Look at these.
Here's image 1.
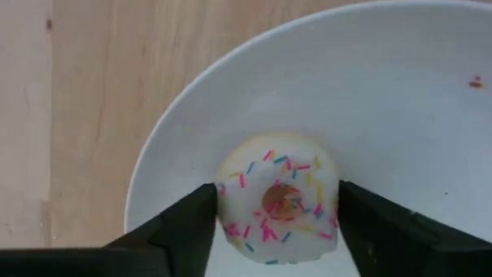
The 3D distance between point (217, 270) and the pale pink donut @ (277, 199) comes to 5 cm.
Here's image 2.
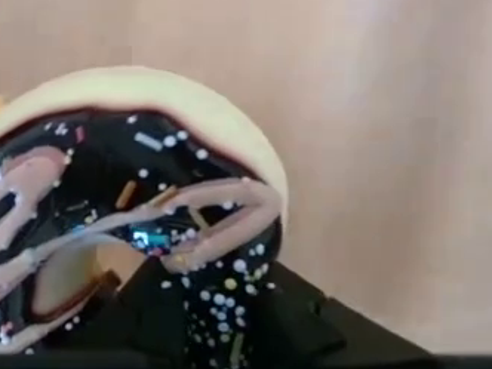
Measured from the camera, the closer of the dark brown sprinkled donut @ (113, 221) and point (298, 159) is the dark brown sprinkled donut @ (113, 221).
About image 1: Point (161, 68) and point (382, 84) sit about 8 cm from each other.
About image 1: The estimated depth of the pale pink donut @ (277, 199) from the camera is 9 cm.
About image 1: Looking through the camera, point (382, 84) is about 9 cm away.
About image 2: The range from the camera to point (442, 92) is 14 cm.
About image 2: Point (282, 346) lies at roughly 7 cm from the camera.
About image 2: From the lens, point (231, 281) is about 8 cm away.
